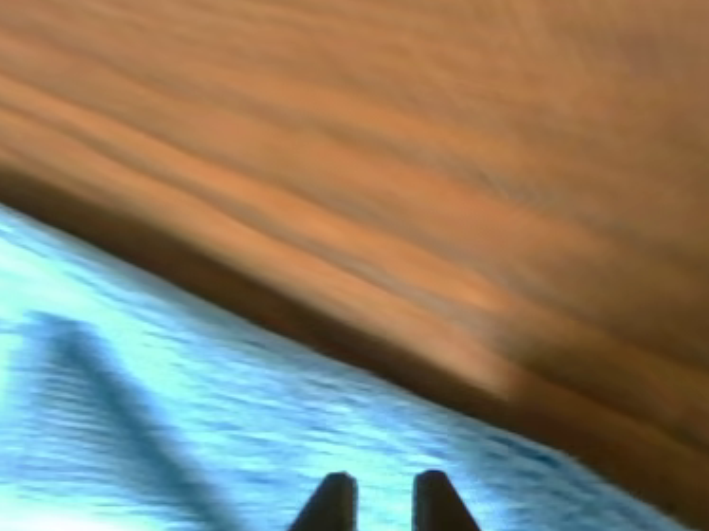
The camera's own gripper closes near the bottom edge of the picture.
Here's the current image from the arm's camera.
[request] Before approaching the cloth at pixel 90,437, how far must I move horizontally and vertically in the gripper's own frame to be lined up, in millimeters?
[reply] 74mm to the left / 27mm down
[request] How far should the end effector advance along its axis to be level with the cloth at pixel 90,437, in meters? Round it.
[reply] About 0.05m
